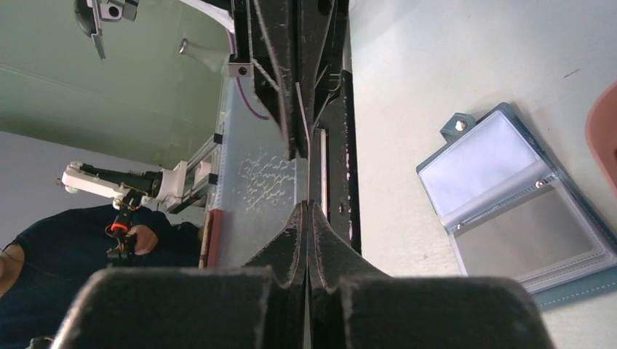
how much deeper in the frame is point (113, 113) than the card holder @ (509, 211)
(a) 136.5 centimeters (b) 317.0 centimeters (c) 208.1 centimeters (d) 89.6 centimeters
Answer: a
What's the depth of point (586, 169) in this frame?
(a) 22.1 centimeters (b) 96.1 centimeters (c) 46.1 centimeters
Answer: a
Can you measure point (113, 113) to point (282, 251)?
(a) 185.9 centimeters (b) 88.9 centimeters (c) 42.5 centimeters (d) 20.3 centimeters
Answer: a
Which of these is closer to the viewer: point (268, 86) or point (219, 198)?
(a) point (268, 86) (b) point (219, 198)
Answer: a
Point (282, 251) vs point (447, 68): is the first one farther from the camera?
(a) No (b) Yes
Answer: a
Tell me the distance from the viewpoint to point (45, 153).
(a) 82.1 centimeters (b) 171.3 centimeters
Answer: b
I'd like to know the distance between the card holder @ (509, 211) and point (586, 169).
(a) 3.0 centimeters (b) 5.7 centimeters
Answer: b
